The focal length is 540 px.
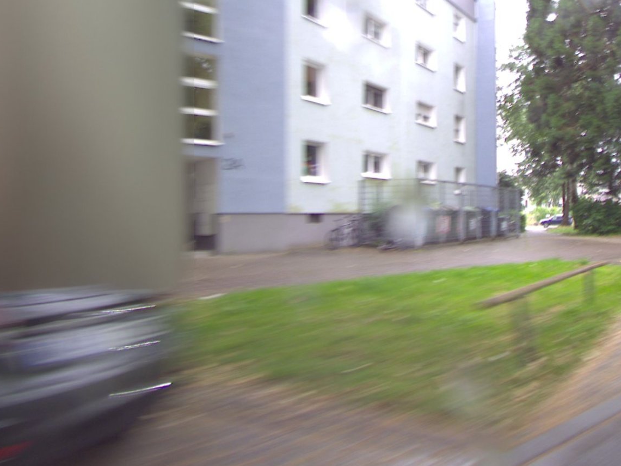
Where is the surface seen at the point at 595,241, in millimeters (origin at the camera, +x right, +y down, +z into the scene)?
(11138, 372, 19848)

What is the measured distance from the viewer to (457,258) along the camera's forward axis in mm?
14053

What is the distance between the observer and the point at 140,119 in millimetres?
14470

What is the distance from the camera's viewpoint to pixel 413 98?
24486mm

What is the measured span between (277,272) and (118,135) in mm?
6117

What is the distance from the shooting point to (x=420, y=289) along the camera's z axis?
8.50 m

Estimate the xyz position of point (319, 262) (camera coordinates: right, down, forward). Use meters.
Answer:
(0.27, 0.70, 13.76)

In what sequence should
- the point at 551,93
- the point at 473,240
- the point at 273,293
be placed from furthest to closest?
1. the point at 551,93
2. the point at 473,240
3. the point at 273,293

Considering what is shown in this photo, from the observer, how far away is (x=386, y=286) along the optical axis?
29.9ft

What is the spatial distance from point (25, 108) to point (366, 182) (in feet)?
38.7

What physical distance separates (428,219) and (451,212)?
268cm

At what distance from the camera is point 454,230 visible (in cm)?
2019

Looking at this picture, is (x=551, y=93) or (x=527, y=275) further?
(x=551, y=93)

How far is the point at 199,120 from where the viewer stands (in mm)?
16639

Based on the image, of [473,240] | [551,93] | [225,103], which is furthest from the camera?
[551,93]

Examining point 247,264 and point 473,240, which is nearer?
point 247,264

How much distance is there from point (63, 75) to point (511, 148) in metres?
47.7

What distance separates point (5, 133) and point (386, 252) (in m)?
10.2

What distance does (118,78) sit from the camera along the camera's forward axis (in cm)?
1479

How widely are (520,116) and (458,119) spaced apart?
16.0 meters

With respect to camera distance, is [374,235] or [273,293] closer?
[273,293]

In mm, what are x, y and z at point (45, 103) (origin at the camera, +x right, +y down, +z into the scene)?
(-6311, -3026, 13980)

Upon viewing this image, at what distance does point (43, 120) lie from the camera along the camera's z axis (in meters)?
14.5
